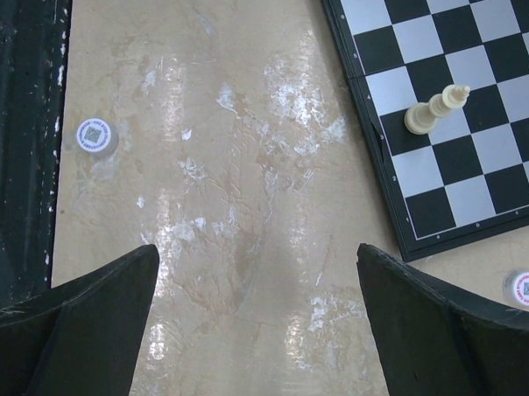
Along the approach direction, how far is the white cap at (96, 138) past the fingertips?
Options: 6 inches | 3 inches
6 inches

Robot, how far are your fingertips from the chessboard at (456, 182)?
Options: 4 inches | 3 inches | 6 inches | 8 inches
8 inches

Would the gripper have to move left or right to meet the white cap at (96, 138)?
Options: left | right
left

